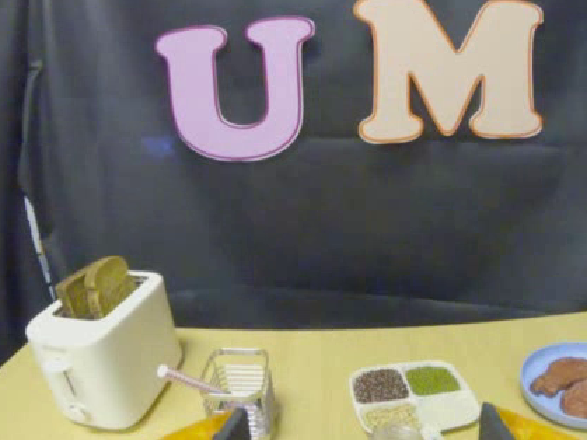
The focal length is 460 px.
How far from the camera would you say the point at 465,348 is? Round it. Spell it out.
Sixty-four centimetres
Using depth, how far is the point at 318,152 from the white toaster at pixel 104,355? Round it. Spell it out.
Fifty-four centimetres
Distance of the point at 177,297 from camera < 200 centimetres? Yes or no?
Yes
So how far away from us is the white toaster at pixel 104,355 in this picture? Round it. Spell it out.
Forty-seven centimetres
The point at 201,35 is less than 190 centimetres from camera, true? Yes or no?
Yes
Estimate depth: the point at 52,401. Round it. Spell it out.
Fifty-six centimetres
